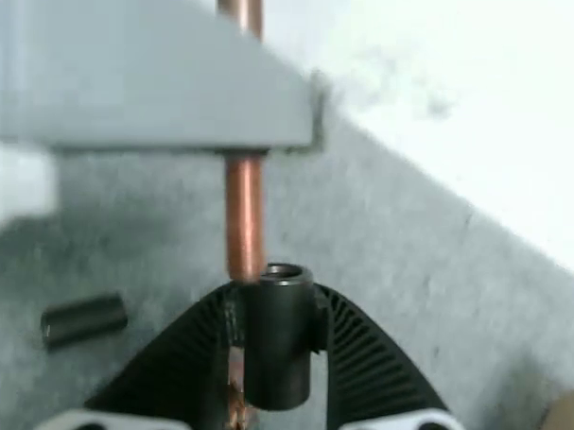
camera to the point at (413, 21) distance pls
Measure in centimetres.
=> 41.3 cm
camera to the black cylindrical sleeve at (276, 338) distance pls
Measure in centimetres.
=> 11.0 cm
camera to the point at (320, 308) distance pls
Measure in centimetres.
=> 11.4 cm
